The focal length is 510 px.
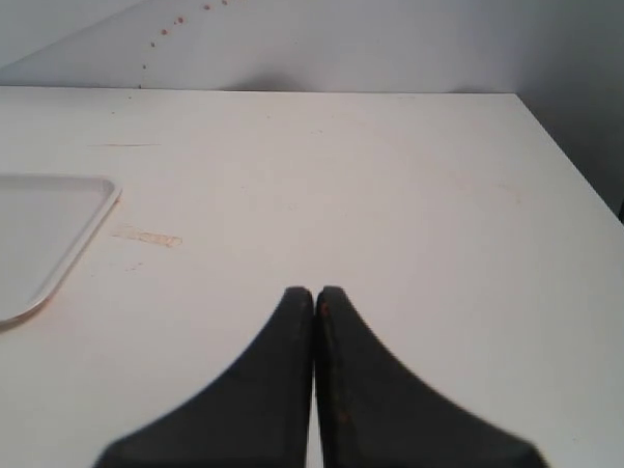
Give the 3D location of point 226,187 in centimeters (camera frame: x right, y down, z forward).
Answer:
(-8.8, -4.8, 52.2)

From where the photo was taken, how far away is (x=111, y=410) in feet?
1.01

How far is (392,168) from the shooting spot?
1.837 ft

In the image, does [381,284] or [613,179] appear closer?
[381,284]

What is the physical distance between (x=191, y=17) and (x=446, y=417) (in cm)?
73.3

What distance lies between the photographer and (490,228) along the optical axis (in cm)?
46.8

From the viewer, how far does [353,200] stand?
50.5 centimetres

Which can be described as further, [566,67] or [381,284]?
[566,67]

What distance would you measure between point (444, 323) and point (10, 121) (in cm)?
59.3

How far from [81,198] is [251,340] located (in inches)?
10.04

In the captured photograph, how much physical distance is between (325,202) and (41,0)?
0.51 meters

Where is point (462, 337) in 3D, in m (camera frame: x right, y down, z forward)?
(0.104, 0.071, 0.360)

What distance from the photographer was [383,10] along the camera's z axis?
2.263 ft

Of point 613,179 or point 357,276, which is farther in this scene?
point 613,179

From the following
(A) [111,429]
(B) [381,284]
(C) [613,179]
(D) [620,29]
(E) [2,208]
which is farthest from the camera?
(C) [613,179]

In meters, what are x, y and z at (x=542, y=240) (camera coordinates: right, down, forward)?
(0.202, 0.005, 0.454)

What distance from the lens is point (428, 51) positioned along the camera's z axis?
2.369 ft

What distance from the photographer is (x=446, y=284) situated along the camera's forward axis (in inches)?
15.89

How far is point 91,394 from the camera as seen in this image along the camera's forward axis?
1.041 feet

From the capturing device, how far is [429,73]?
741 millimetres

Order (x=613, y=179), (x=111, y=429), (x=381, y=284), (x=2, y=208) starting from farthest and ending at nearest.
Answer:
1. (x=613, y=179)
2. (x=2, y=208)
3. (x=381, y=284)
4. (x=111, y=429)

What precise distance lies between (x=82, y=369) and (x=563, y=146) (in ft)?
2.48

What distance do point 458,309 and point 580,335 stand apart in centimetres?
8.2
